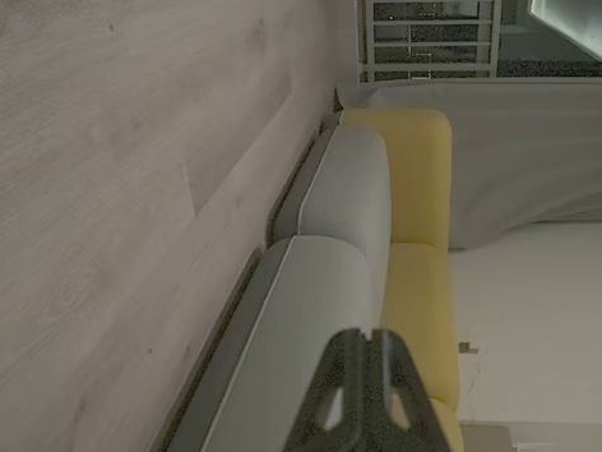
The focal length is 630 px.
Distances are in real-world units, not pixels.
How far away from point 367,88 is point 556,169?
4.246 feet

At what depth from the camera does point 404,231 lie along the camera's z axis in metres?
3.24

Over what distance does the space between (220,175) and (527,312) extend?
2150 millimetres

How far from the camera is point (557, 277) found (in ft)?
11.46

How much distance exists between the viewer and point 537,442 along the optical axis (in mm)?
2458

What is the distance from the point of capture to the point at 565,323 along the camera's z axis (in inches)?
119.72

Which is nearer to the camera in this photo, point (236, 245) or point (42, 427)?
point (42, 427)

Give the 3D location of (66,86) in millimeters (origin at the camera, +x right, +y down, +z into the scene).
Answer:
(-332, -199, 953)

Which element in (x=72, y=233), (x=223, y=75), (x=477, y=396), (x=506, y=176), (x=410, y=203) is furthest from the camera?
(x=506, y=176)

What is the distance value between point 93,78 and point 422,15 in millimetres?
3249

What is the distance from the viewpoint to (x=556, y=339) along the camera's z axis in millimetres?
2940

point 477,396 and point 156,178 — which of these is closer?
point 156,178

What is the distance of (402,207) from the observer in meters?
3.19

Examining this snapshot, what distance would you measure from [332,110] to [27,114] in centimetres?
286.7

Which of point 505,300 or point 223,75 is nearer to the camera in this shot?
point 223,75

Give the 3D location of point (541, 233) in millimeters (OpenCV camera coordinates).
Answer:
(1622, 39, 4068)

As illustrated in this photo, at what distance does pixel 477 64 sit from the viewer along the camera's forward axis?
397.7 cm

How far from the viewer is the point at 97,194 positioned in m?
1.03

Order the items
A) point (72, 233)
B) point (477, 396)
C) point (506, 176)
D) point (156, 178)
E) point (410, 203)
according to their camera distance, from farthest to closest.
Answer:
point (506, 176) → point (410, 203) → point (477, 396) → point (156, 178) → point (72, 233)

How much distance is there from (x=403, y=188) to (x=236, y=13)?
1.57 meters

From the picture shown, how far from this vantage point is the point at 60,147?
93.5 cm

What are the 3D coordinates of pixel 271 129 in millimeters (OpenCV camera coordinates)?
(-100, -330, 2198)

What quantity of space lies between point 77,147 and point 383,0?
3291mm
